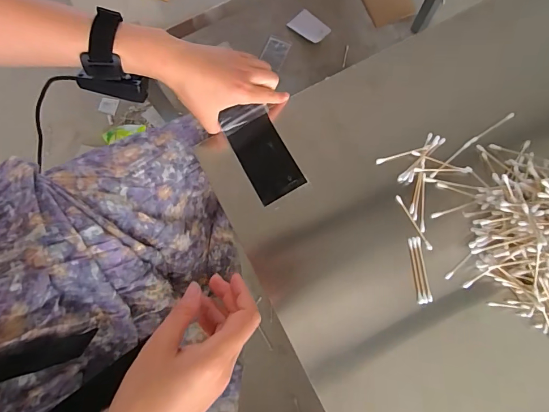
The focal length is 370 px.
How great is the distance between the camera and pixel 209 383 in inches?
10.73

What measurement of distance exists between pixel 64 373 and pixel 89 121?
30.85 inches

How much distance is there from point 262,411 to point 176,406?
2.393 ft

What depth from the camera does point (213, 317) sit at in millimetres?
345

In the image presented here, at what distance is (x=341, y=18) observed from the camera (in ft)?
3.617

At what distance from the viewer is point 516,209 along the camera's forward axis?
15.20 inches

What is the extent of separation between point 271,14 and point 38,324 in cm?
99.2

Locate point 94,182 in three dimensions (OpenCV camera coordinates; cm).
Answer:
(-21.1, -3.0, 44.1)

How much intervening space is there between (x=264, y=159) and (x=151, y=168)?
143 millimetres

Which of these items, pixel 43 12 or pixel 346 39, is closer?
pixel 43 12

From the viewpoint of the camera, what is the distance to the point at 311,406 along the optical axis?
0.866 m

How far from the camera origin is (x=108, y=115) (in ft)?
3.346

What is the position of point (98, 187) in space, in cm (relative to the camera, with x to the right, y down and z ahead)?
(-20.6, -2.4, 44.1)

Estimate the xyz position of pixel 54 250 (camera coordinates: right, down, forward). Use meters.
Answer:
(-0.232, 0.045, 0.404)

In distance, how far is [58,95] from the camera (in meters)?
0.997

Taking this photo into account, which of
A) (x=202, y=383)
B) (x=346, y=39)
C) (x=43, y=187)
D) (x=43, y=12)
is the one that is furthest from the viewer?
(x=346, y=39)

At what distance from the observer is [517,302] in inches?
16.55

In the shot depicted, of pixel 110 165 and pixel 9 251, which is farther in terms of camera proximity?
pixel 110 165

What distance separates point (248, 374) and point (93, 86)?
765 millimetres

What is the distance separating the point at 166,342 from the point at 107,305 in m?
0.196

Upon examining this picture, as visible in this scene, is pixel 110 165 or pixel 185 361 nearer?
pixel 185 361

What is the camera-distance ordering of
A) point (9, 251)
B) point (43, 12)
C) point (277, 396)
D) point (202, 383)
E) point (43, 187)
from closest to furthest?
point (202, 383)
point (43, 12)
point (9, 251)
point (43, 187)
point (277, 396)

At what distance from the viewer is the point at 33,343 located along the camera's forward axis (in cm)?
35.3
